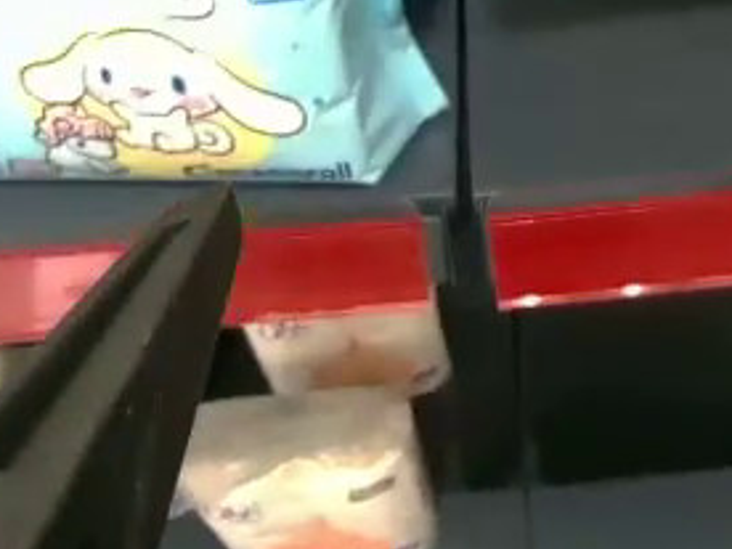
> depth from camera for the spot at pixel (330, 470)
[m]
It's about 0.571 m away.
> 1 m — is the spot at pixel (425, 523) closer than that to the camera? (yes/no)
yes
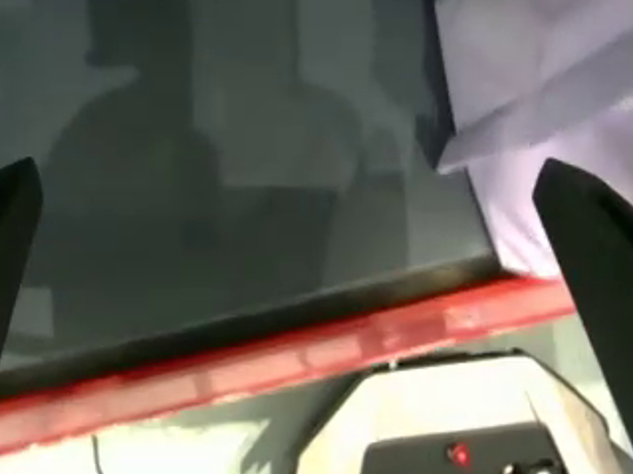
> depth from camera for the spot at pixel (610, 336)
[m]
It's about 0.109 m away.
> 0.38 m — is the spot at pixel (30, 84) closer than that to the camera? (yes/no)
yes
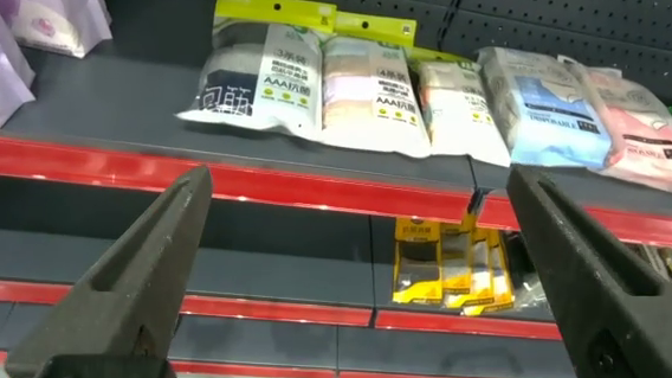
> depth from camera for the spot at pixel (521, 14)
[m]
It's about 0.586 m away.
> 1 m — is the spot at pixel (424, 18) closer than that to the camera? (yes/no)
yes
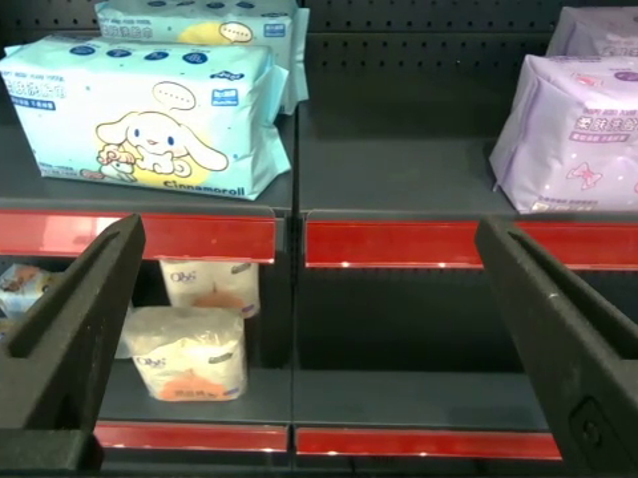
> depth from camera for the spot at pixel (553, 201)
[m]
It's about 0.364 m away.
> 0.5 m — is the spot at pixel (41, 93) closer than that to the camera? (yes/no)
yes
